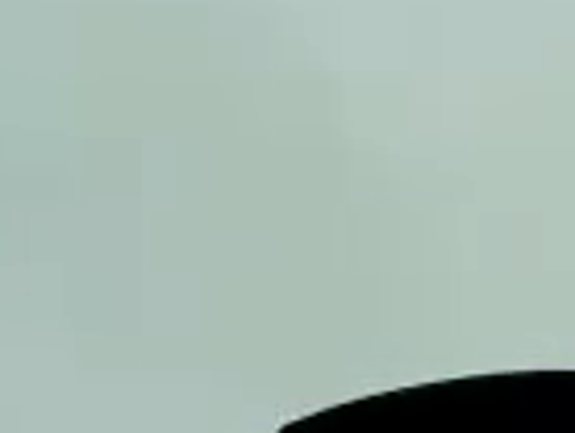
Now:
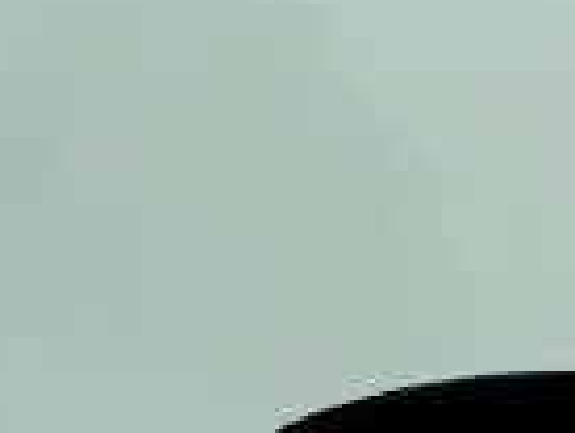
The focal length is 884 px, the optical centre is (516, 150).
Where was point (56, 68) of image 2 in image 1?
[53, 64]
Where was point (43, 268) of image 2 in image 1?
[39, 264]
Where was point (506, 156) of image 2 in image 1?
[497, 171]
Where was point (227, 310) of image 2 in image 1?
[223, 313]
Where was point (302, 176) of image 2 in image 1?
[297, 183]
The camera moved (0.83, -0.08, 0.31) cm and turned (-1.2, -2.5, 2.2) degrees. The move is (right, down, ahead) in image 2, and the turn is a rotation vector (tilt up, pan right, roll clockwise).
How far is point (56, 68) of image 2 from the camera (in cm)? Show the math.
Same point in image 1: (53, 64)
Lens distortion: too large to triangulate
Depth by eye ≈ 21.4 cm
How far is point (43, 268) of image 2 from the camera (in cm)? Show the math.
Same point in image 1: (39, 264)
Lens distortion: too large to triangulate
Depth by eye ≈ 17.2 cm
